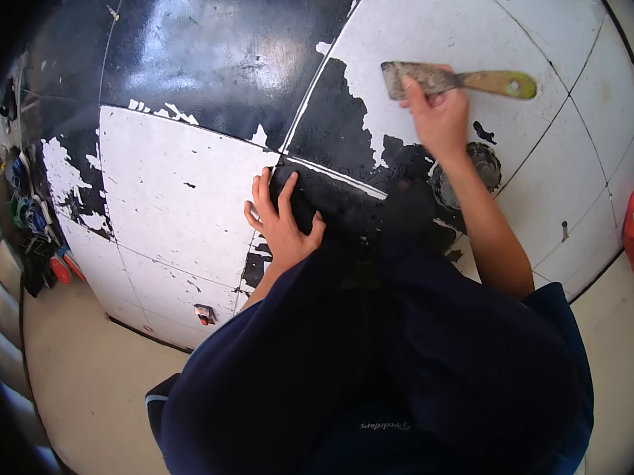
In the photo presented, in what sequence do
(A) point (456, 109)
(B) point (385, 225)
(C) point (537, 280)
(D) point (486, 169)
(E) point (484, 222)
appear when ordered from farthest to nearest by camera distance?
(C) point (537, 280), (B) point (385, 225), (D) point (486, 169), (E) point (484, 222), (A) point (456, 109)

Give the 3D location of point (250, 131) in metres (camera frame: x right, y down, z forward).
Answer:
(-0.102, -0.157, 0.330)

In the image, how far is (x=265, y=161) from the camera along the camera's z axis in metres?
0.365

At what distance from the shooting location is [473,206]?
0.258 m

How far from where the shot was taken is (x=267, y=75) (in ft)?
0.891

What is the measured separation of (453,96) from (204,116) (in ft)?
1.128

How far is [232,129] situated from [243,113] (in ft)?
0.101

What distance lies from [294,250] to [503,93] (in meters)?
0.354

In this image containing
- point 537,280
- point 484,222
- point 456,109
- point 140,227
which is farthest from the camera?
point 537,280

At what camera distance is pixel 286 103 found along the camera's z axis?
0.983ft

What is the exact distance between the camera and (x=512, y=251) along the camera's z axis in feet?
0.817

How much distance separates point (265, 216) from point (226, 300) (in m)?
0.408

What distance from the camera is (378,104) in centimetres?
29.5

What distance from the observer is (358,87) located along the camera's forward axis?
280 mm

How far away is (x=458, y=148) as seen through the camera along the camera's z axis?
0.238 meters

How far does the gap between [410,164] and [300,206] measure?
194mm

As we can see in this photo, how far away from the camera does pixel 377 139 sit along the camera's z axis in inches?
13.11

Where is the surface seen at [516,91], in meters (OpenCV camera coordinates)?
(0.185, -0.141, 0.139)

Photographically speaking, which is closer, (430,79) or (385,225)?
(430,79)

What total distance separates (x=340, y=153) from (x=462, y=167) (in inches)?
7.14

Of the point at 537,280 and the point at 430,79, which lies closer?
the point at 430,79

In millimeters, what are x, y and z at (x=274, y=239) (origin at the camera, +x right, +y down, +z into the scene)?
(-71, 4, 397)
